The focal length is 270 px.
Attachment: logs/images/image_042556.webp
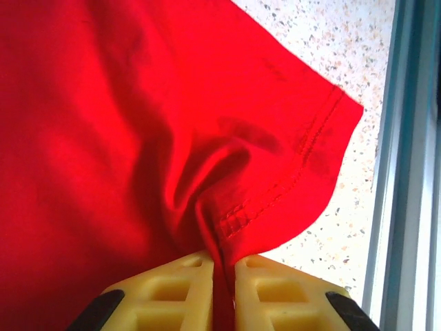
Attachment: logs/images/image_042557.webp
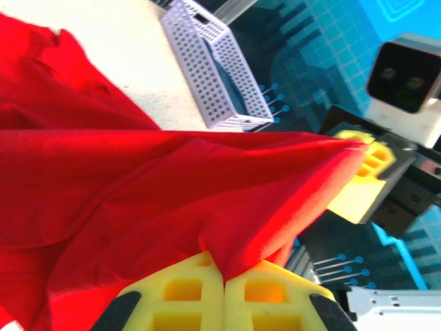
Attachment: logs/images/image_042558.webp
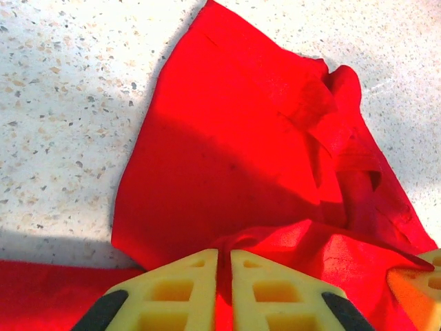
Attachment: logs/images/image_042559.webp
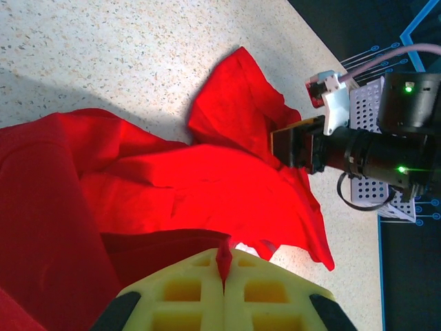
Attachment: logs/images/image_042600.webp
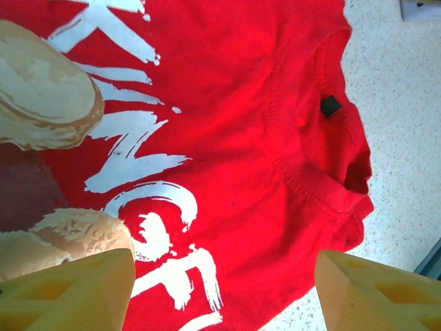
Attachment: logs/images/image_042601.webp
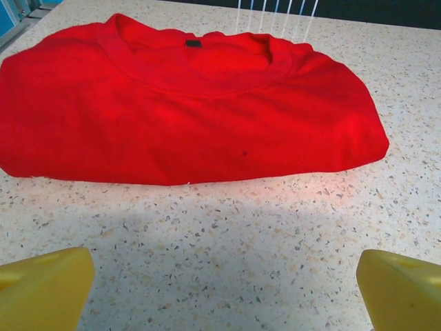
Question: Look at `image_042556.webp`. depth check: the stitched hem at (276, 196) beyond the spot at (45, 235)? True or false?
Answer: true

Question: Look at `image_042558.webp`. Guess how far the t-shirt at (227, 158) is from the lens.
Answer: The t-shirt at (227, 158) sits about 7.2 in away.

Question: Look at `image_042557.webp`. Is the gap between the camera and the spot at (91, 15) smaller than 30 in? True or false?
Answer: true

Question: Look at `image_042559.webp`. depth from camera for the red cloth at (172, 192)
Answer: About 11.0 in from the camera.

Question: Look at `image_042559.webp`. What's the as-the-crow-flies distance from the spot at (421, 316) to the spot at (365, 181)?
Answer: approx 15.2 in

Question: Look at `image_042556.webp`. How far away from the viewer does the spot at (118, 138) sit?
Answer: 4.2 in, roughly.

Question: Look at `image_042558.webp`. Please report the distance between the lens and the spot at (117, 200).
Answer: Looks like 5.7 in.

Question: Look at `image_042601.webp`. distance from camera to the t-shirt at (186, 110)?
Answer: Maybe 7.3 in.

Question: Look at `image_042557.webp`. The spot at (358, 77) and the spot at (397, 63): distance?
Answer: Roughly 22.5 in.

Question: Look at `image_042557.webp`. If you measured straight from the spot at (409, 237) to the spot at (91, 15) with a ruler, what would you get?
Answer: Around 33.1 in.

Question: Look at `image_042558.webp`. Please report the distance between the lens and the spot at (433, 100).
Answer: 14.1 in from the camera.

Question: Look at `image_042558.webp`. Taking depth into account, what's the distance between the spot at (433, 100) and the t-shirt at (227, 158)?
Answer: Around 13.5 in, point to point.

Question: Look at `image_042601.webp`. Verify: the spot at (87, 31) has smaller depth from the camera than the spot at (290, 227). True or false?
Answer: false

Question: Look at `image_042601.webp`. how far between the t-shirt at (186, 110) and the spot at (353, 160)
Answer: About 4.8 in.

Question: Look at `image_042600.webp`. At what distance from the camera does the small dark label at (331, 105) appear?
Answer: Approximately 9.5 in.

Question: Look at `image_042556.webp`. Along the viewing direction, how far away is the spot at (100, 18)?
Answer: 4.4 in from the camera.

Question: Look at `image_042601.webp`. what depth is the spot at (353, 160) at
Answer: Looks like 7.5 in.

